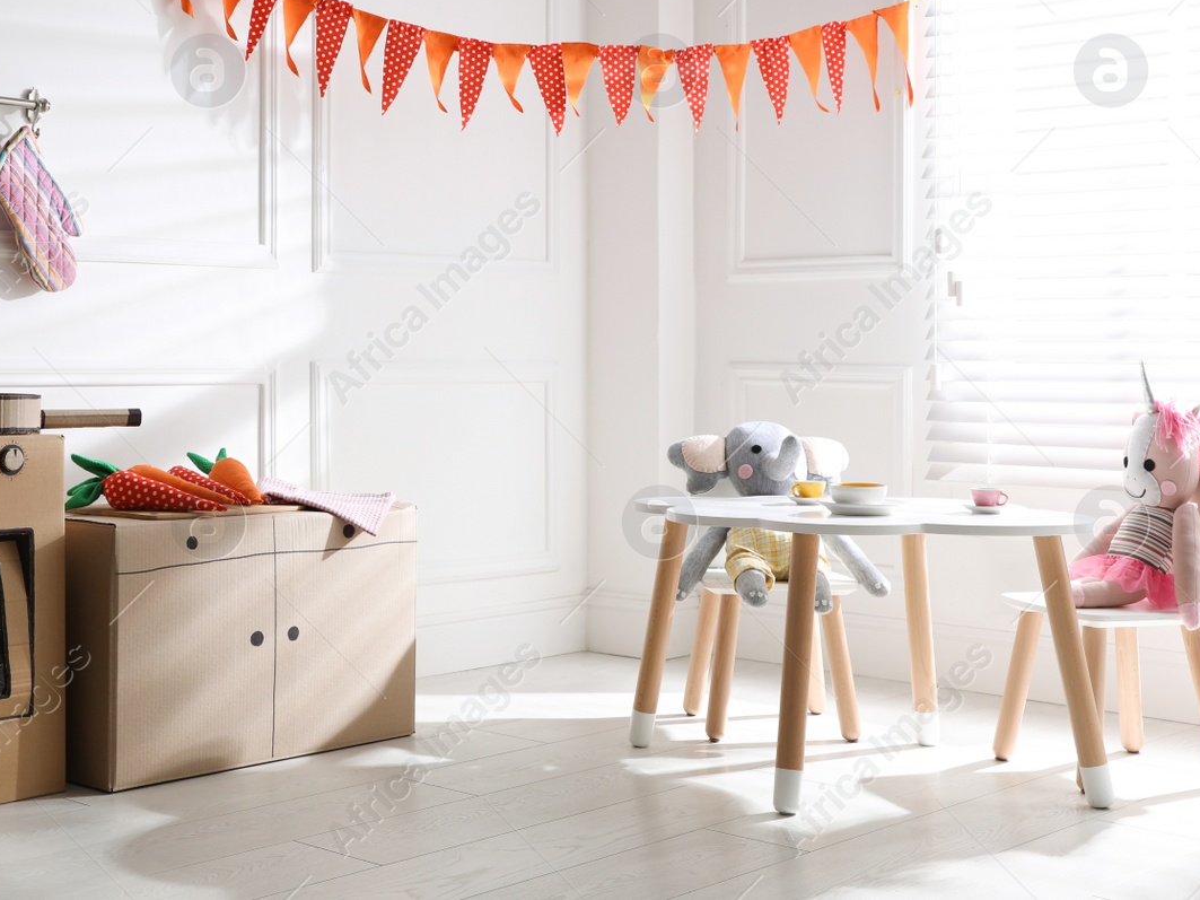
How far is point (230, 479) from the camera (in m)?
2.893
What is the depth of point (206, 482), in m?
2.863
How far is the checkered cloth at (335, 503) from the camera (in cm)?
296.9
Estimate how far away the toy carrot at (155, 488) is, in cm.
279.7
